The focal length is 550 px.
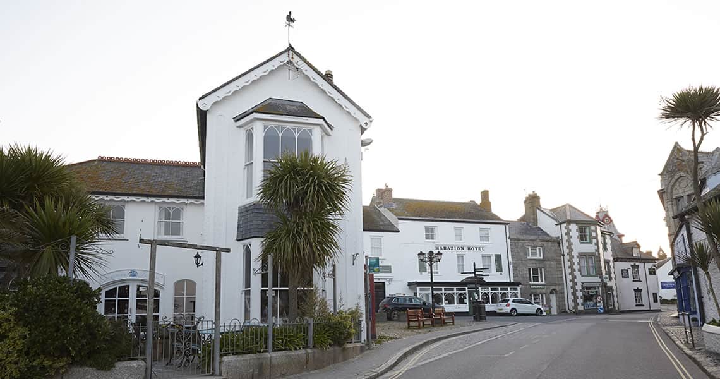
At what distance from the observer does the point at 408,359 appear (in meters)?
15.1

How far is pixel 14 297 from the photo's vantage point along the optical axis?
903cm

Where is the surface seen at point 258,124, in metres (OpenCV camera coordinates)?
(-3.02, -1.94, 16.31)

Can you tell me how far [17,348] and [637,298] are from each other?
58.2 meters

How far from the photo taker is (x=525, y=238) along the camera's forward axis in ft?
154

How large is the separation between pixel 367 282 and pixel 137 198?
28.2 feet

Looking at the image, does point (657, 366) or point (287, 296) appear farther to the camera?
point (287, 296)

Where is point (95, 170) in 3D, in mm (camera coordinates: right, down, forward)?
(-10035, -730, 20859)

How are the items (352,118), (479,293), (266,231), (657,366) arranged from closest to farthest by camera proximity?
(657,366), (266,231), (352,118), (479,293)

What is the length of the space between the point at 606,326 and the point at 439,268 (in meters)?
17.0

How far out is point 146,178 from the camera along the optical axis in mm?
20812

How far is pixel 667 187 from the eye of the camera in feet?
162

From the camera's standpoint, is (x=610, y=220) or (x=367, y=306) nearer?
(x=367, y=306)

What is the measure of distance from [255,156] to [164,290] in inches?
242

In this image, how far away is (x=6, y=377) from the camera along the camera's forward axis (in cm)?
862

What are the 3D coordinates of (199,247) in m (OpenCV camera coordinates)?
(-3.25, 1.18, 11.13)

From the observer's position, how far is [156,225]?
19375mm

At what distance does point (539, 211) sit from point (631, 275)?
528 inches

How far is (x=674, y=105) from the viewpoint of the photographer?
11758 mm

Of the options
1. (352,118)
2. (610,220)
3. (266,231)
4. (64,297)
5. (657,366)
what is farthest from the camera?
(610,220)

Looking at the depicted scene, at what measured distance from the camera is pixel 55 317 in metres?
9.08

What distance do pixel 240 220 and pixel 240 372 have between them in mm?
5848

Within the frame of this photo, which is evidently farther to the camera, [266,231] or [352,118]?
[352,118]
